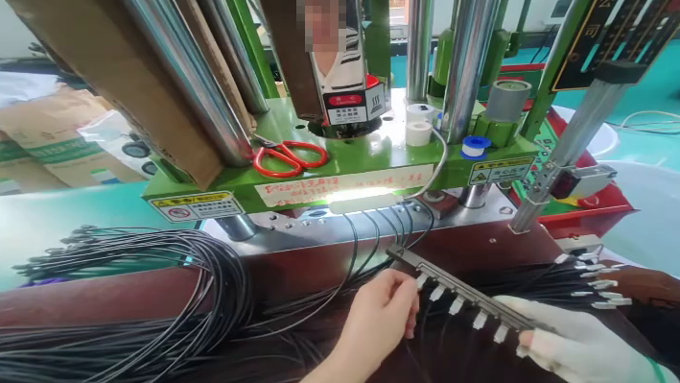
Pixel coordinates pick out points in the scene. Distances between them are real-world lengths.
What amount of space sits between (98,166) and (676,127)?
3.457 m

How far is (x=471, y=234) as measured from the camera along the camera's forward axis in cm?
41.8

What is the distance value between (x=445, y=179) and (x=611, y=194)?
0.385 metres

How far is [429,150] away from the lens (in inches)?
14.25

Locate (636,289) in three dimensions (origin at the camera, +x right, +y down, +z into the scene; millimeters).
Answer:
(581, 259, 536)

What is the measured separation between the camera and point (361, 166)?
45.3 cm

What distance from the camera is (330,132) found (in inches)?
16.77

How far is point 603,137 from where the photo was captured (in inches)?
38.40

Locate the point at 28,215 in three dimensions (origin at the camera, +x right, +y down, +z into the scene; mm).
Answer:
(-599, 58, 692)

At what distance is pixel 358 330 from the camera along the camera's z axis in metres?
0.266

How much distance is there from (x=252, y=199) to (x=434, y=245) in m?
0.246

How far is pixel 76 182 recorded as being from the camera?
5.400ft

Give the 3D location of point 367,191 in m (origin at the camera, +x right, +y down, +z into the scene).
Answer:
(0.035, 0.000, 0.364)

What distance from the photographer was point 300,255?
0.445 m

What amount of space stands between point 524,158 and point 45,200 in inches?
34.62

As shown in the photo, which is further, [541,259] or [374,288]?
[541,259]

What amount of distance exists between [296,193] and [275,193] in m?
0.023

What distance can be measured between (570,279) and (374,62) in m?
0.412

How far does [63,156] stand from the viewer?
1572 millimetres
